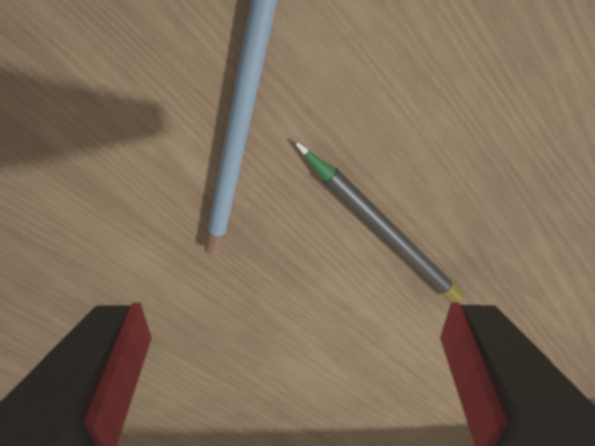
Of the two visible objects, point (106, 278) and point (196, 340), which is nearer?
point (106, 278)

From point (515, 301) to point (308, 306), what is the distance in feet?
0.349

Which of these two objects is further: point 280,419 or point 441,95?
point 280,419

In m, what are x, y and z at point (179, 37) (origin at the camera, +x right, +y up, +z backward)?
(-0.041, 0.064, -0.150)

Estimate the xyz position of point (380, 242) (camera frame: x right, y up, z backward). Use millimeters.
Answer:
(39, -9, -202)

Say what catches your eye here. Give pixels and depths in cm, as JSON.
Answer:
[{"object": "pen", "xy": [239, 119], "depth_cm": 15.9}]

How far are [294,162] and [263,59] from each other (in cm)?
4.4

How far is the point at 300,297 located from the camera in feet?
0.740

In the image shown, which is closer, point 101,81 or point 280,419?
point 101,81

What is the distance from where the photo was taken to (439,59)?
152 mm

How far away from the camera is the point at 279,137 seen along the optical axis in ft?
0.562

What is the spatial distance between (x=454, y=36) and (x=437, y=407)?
23.2cm

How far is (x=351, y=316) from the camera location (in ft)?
0.764

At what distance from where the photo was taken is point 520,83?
156mm

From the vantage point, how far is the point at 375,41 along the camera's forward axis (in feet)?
0.488

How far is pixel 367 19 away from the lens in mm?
145

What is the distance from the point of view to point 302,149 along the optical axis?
169 millimetres

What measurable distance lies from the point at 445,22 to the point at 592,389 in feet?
0.809
